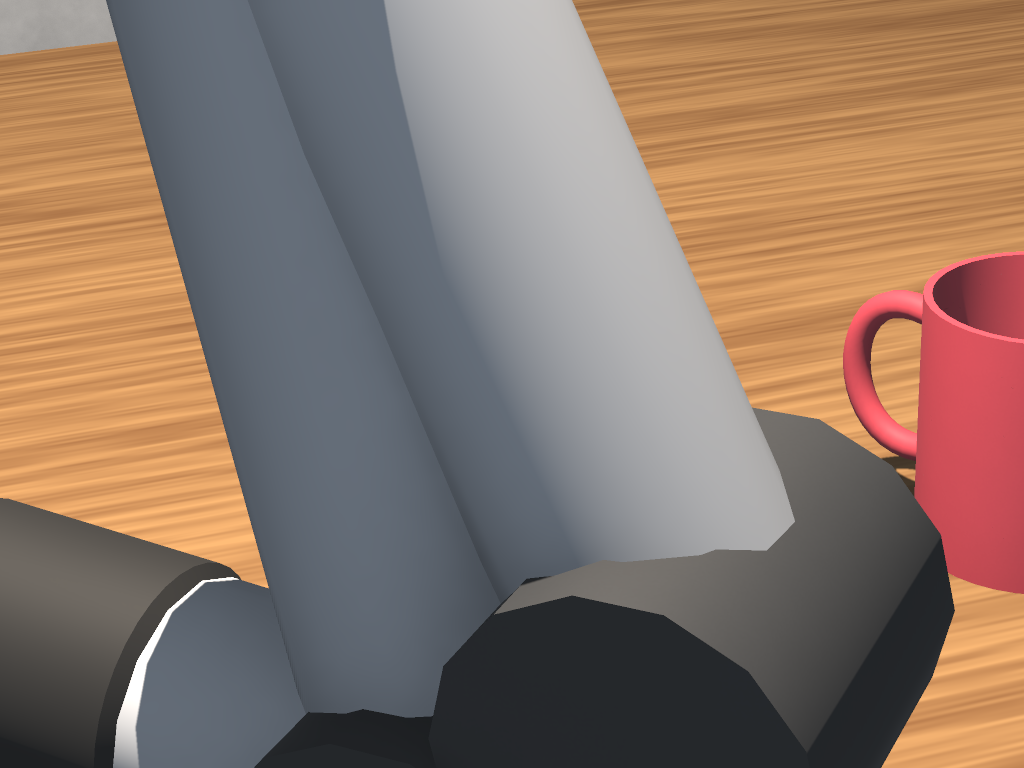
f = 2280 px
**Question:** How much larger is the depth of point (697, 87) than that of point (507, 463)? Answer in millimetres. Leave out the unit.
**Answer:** 889

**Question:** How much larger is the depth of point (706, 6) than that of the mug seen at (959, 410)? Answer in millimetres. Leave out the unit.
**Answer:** 689

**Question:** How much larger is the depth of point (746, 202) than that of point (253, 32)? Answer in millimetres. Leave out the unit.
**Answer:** 728

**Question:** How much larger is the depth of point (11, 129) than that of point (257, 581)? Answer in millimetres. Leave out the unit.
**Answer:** 472

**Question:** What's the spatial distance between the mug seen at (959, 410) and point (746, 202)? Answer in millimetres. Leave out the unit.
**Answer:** 379

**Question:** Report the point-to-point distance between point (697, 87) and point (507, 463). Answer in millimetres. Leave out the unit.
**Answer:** 914

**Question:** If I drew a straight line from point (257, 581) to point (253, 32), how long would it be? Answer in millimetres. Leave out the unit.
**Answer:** 425

